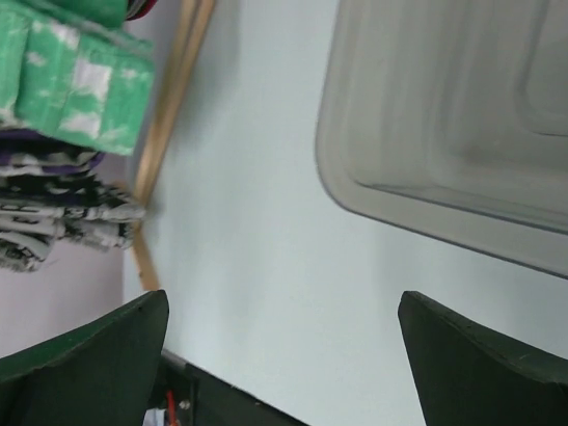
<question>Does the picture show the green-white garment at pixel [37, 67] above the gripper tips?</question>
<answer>yes</answer>
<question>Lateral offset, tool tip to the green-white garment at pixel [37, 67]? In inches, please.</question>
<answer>9.0 inches to the left</answer>
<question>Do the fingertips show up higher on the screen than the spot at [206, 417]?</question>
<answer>yes</answer>
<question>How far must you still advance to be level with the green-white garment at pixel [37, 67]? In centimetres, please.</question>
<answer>27.5 centimetres</answer>
